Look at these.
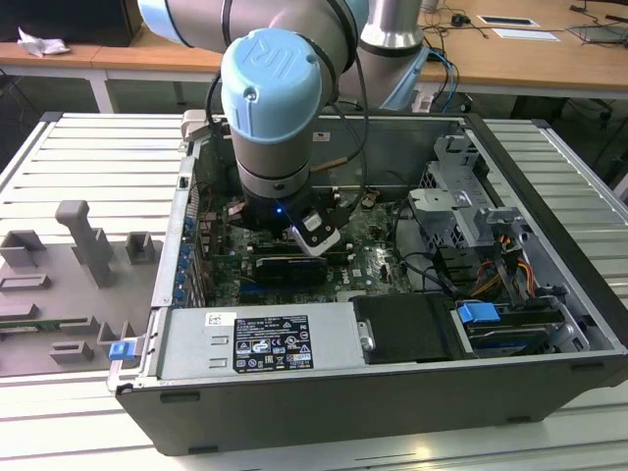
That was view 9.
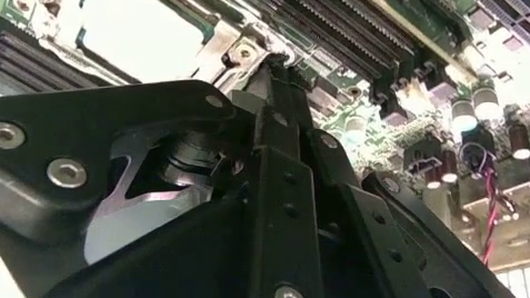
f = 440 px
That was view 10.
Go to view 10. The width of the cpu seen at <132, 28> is 4.0 centimeters.
